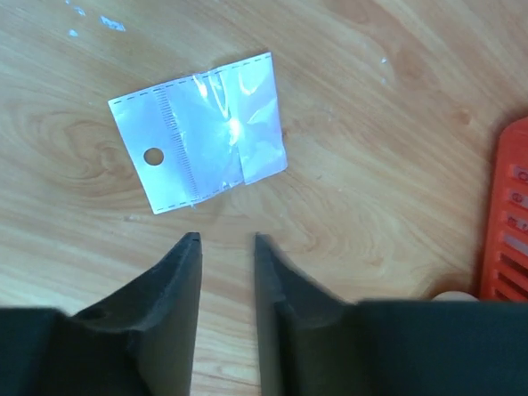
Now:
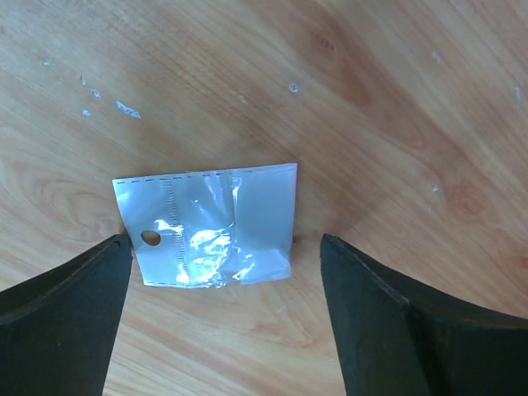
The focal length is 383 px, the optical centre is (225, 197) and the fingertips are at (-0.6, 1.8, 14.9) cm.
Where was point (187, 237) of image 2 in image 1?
[189, 149]
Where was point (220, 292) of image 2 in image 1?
[225, 205]
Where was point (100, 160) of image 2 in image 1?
[92, 82]
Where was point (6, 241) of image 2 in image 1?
[6, 196]
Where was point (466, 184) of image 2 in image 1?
[406, 51]
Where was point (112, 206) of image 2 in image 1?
[111, 131]
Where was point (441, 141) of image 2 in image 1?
[379, 14]
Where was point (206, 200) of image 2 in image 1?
[200, 104]
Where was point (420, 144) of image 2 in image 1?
[364, 19]
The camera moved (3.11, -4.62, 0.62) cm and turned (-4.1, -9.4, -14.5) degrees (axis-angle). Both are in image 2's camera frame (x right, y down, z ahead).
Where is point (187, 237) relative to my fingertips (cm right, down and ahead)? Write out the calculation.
Same point in image 1: (189, 149)
Lens distortion: small
Without the rotation = (189, 149) rotated by (4.1, 9.4, 14.5) degrees = (268, 121)
Shift in y = 121 - 237 = -116 px
Pixels from centre = 121 - 197 = -76 px
Depth = (focal length * move down - pixels from centre * move ahead) / shift = (383 * (-4.62) - (-76) * 0.62) / (-116) = (-1769.46 - (-47.12)) / (-116) = -1722.34 / (-116) = 14.8 cm
Right of the camera = (x - centre x) * depth / focal length = (187 - 225) * 14.8 / 383 = -1.5 cm
Down from the camera = (y - centre y) * depth / focal length = (237 - 197) * 14.8 / 383 = 1.5 cm
From the fingertips = (right, down, depth) - fingertips = (-1.5, 1.5, 14.8) - (-0.6, 1.8, 14.9) = (-0.9, -0.3, -0.1) cm
Would the fingertips close on that exact spot? yes
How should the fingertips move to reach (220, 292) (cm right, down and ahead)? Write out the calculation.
Same point in image 1: (225, 205)
Lens distortion: small
Without the rotation = (225, 205) rotated by (4.1, 9.4, 14.5) degrees = (289, 185)
Shift in y = 185 - 292 = -107 px
Pixels from centre = 185 - 197 = -12 px
Depth = (focal length * move down - pixels from centre * move ahead) / shift = (383 * (-4.62) - (-12) * 0.62) / (-107) = (-1769.46 - (-7.44)) / (-107) = -1762.02 / (-107) = 16.5 cm
Right of the camera = (x - centre x) * depth / focal length = (220 - 225) * 16.5 / 383 = -0.2 cm
Down from the camera = (y - centre y) * depth / focal length = (292 - 197) * 16.5 / 383 = 4.1 cm
From the fingertips = (right, down, depth) - fingertips = (-0.2, 4.1, 16.5) - (-0.6, 1.8, 14.9) = (0.4, 2.3, 1.6) cm
Would the fingertips close on that exact spot? no
